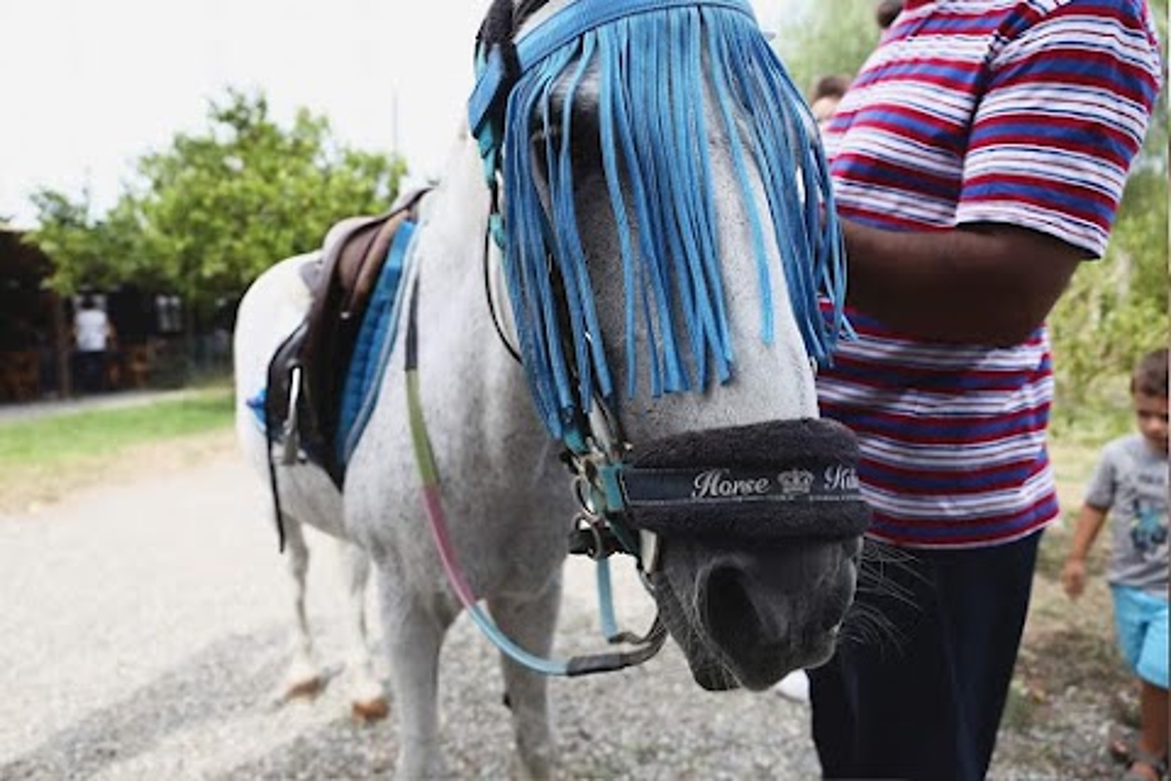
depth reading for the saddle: 129.1 centimetres
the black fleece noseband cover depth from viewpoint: 74.9 centimetres
